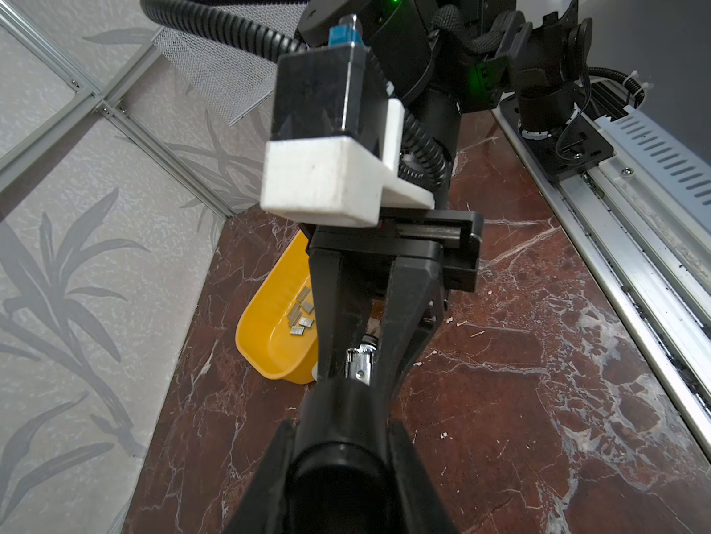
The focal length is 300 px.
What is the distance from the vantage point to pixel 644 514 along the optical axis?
0.728ft

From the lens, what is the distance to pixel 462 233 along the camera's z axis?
15.1 cm

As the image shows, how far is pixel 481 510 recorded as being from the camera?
26.5 centimetres

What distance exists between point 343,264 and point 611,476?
26.5 centimetres

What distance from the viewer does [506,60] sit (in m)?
0.197

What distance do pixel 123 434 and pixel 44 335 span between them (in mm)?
208

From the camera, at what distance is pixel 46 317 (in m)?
0.488

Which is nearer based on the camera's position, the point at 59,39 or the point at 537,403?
the point at 537,403

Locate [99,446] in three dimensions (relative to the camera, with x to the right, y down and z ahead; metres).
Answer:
(-0.437, 0.285, 0.494)

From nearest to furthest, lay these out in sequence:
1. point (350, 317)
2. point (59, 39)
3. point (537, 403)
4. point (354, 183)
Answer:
point (354, 183) < point (350, 317) < point (537, 403) < point (59, 39)

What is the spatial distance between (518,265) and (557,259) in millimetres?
38

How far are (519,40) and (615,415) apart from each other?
28.0 centimetres

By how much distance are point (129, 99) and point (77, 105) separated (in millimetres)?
107

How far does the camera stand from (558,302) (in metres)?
0.320

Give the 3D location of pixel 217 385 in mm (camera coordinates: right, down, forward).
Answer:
(-242, 193, 516)

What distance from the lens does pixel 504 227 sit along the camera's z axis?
0.396 metres

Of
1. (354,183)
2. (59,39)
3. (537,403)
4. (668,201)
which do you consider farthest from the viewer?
(59,39)

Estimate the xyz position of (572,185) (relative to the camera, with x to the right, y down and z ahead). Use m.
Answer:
(0.266, -0.093, 0.380)

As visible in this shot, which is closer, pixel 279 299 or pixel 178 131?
pixel 279 299

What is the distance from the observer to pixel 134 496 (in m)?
0.478

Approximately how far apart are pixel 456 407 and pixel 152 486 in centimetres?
49.6

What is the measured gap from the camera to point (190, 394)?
1.771 ft

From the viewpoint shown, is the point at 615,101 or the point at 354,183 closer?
the point at 354,183
